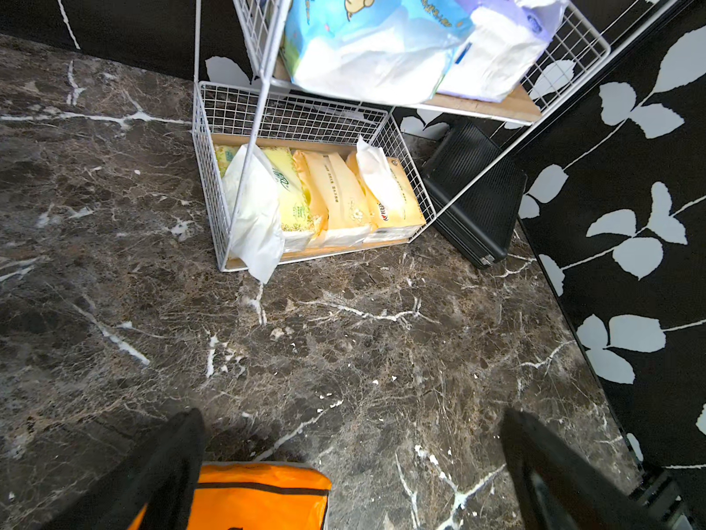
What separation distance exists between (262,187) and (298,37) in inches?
7.85

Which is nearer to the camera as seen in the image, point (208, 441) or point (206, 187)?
point (208, 441)

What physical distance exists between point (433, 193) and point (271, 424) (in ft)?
1.317

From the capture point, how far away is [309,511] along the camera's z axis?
0.758 ft

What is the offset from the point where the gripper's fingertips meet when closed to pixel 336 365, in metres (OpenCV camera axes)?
(-0.023, 0.066, 0.270)

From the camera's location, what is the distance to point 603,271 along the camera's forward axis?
64.5 cm

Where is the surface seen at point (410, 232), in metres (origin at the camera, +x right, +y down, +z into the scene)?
(0.091, -0.049, 0.466)

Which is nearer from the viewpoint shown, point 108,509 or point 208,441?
point 108,509

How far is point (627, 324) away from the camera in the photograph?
0.611 metres

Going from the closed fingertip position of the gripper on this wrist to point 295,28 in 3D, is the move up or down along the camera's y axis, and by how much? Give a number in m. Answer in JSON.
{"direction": "up", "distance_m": 0.153}

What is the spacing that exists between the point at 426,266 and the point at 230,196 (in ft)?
1.065

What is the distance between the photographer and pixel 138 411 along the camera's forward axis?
0.270 m

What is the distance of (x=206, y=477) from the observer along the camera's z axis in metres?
0.217

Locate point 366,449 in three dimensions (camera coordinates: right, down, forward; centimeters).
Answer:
(1.6, 19.5, 34.2)

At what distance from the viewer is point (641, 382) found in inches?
23.43

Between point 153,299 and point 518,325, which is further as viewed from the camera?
point 518,325

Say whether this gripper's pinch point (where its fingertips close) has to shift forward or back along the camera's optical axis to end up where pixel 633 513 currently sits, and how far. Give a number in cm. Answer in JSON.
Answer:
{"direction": "back", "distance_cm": 4.0}

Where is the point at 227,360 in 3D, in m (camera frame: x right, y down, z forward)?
(-0.131, 0.093, 0.317)

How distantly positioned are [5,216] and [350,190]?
0.345 meters

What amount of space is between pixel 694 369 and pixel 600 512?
0.753 meters

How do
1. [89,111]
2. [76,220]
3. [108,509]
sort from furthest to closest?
[89,111] → [76,220] → [108,509]

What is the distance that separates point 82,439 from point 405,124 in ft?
2.251

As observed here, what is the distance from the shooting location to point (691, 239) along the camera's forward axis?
1.733 ft

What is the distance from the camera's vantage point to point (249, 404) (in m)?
0.310

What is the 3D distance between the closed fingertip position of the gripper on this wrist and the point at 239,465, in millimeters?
202

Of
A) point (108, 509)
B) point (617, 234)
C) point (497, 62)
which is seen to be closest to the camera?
point (108, 509)

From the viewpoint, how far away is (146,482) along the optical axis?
0.073 metres
